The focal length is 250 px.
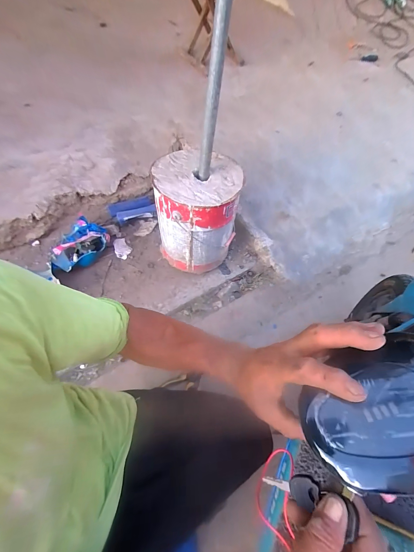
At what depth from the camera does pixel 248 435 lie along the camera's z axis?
1.651ft

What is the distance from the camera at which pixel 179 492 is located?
0.454 m

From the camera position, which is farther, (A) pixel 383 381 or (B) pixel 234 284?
(B) pixel 234 284

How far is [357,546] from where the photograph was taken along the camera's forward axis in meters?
0.167

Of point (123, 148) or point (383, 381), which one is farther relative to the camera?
point (123, 148)

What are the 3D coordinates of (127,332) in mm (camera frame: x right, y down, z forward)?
(-122, 91, 394)

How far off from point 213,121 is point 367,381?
701mm

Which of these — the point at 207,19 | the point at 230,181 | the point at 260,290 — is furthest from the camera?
the point at 207,19

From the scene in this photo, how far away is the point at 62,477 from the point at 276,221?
3.434 feet

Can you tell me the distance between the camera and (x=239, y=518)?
60.8 cm

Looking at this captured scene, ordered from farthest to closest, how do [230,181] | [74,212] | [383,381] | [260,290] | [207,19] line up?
[207,19] → [74,212] → [260,290] → [230,181] → [383,381]

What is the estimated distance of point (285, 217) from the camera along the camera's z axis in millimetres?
1117

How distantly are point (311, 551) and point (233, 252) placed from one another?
98.5 cm

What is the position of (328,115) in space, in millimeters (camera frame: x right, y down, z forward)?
(634, -816, 1342)

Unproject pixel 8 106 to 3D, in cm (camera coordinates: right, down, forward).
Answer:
(-89.2, -75.9, 125.6)

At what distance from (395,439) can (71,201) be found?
4.067ft

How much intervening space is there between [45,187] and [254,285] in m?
0.914

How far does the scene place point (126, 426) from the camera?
1.504 feet

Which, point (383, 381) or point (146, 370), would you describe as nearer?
point (383, 381)

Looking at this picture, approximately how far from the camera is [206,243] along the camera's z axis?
2.889 feet

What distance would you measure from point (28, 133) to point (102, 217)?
472mm

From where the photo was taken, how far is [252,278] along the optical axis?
1041 millimetres

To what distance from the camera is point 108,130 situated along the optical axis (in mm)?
1241
